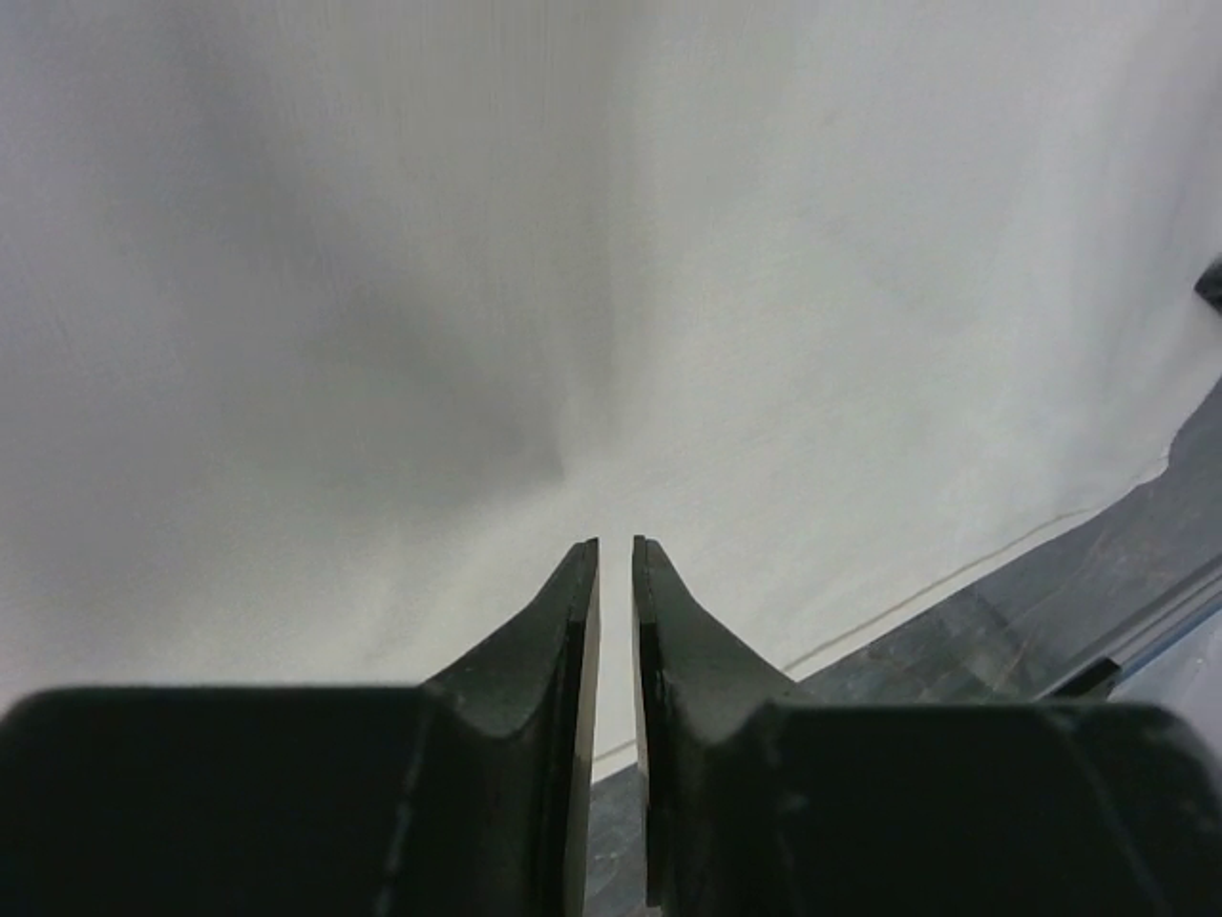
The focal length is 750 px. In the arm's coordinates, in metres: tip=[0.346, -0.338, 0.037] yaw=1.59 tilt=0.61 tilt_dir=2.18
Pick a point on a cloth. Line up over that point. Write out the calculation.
Cloth: pixel (401, 297)
Going straight down, the gripper lands at: (543, 477)
Error right in the image ≈ -0.026 m
Error up in the image ≈ 0.050 m
Image right, in the arm's axes = (cos(yaw), sin(yaw)) = (cos(1.59), sin(1.59)) = (-0.019, 1.000)
Image up, in the arm's axes = (-sin(yaw), cos(yaw)) = (-1.000, -0.019)
Move = error right * image right + error up * image up = -0.026 * (-0.019, 1.000) + 0.050 * (-1.000, -0.019) = (-0.050, -0.027) m
New position = tip + move = (0.346, -0.338) + (-0.050, -0.027) = (0.296, -0.365) m
Distance to move = sqrt((-0.050)^2 + (-0.027)^2) = 0.057 m
Lined up to begin with (within 0.02 m)? 0.057 >= 0.02, so no
